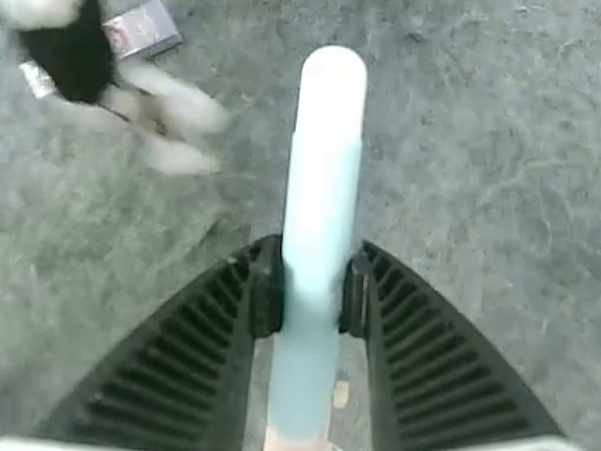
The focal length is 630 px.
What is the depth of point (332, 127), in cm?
12.3
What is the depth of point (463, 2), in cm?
29.3
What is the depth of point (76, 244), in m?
0.263
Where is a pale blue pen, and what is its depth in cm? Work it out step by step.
Position in the image: (320, 157)
Opposite edges: (284, 267), (344, 273)
Span in pixels = √((344 - 284)² + (273 - 267)²) = 60 px
True span ≈ 1.2 cm
Distance from the camera = focal length · true span / span in pixels = 630 · 1.2 / 60 = 12.6 cm
